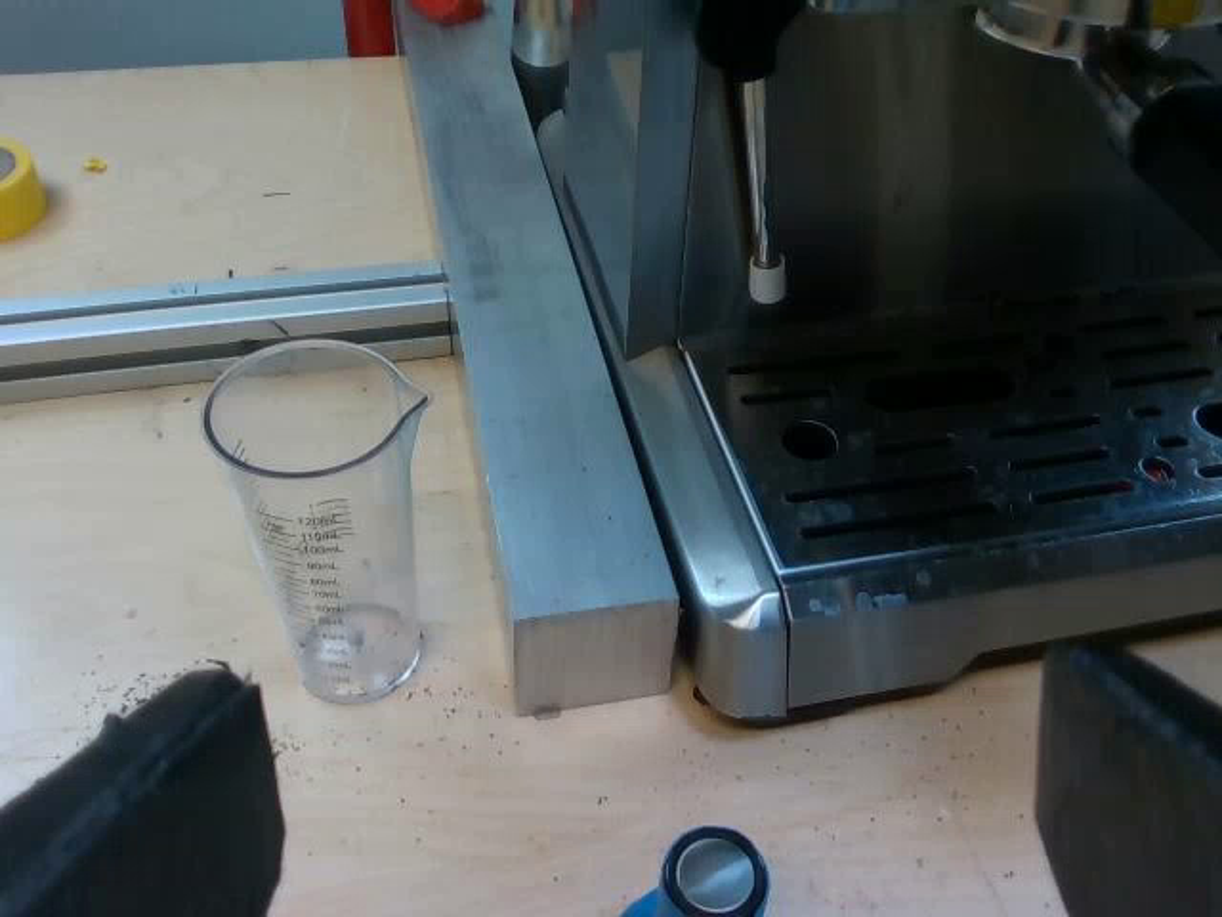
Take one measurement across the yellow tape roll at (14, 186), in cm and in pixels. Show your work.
Real span ≈ 4.3 cm
Edges: (24, 146), (24, 235)
Span in the image = 235 - 146 = 89 px
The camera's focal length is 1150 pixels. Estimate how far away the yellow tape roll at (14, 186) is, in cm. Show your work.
Depth = focal length × real span / span in the image = 1150 × 4.3 / 89 = 55.6 cm
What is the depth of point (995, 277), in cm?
43.8
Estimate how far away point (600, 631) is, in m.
0.351
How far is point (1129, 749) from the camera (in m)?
0.098
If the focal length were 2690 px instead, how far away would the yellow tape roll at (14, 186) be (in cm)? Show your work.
Depth = focal length × real span / span in the image = 2690 × 4.3 / 89 = 130.0 cm
